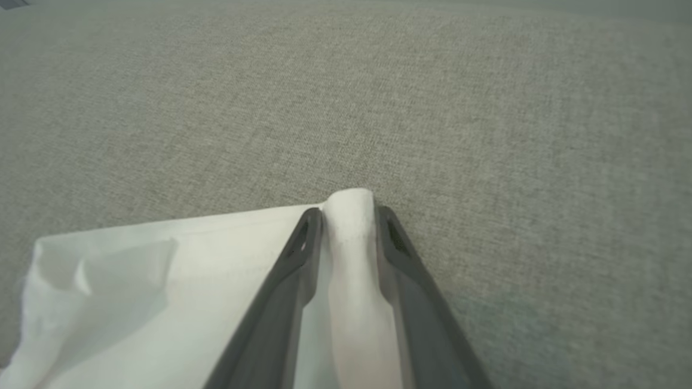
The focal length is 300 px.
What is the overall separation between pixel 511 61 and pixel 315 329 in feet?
0.41

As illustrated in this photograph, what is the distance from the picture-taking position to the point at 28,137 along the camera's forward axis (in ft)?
0.48

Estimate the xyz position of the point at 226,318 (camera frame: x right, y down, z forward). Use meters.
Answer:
(-0.037, 0.039, 0.091)

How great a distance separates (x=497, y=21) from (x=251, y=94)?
4.54 inches

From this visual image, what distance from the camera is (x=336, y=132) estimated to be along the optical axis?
0.12 m

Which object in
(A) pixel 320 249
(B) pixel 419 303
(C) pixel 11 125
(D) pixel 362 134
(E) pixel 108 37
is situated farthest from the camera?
(E) pixel 108 37

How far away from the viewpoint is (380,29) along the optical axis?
0.458 ft

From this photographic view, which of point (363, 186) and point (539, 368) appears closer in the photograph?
point (539, 368)

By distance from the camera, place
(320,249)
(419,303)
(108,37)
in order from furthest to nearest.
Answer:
1. (108,37)
2. (320,249)
3. (419,303)

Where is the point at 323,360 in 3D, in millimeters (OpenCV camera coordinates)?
(-6, 47, 83)

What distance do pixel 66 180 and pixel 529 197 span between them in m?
0.19

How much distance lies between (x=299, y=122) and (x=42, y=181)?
12.8cm

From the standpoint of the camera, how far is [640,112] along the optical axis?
101 mm

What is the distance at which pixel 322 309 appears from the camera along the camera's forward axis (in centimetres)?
8.8

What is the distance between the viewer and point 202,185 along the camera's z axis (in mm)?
114

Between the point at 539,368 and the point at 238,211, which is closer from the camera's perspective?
the point at 539,368

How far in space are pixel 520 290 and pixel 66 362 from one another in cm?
14.4

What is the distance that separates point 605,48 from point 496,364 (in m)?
0.13

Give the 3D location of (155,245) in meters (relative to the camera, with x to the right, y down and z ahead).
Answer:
(-0.067, 0.018, 0.102)

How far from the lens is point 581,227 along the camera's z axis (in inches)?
3.45

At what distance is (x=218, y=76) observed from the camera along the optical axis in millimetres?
142

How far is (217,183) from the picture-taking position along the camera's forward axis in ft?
0.37

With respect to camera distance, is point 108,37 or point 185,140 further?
point 108,37
